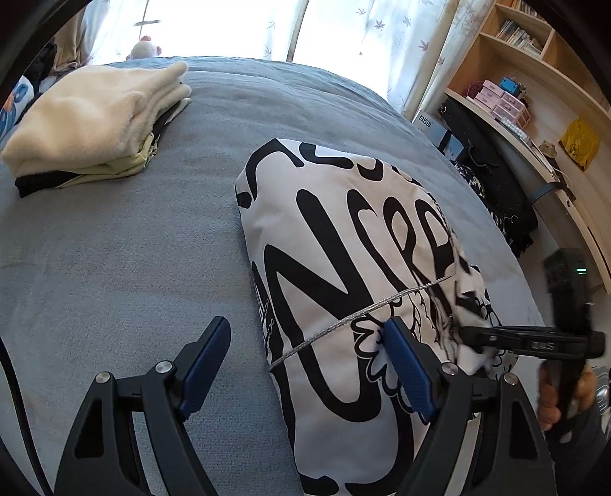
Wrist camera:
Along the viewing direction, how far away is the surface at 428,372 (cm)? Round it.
It's roughly 7cm from the lens.
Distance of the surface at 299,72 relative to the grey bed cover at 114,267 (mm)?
~893mm
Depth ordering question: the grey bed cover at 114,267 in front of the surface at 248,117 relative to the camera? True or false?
true
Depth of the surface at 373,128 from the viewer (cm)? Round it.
It's about 54cm away.
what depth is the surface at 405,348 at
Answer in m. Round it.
It's 0.09m away.
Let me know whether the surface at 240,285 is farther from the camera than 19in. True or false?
false
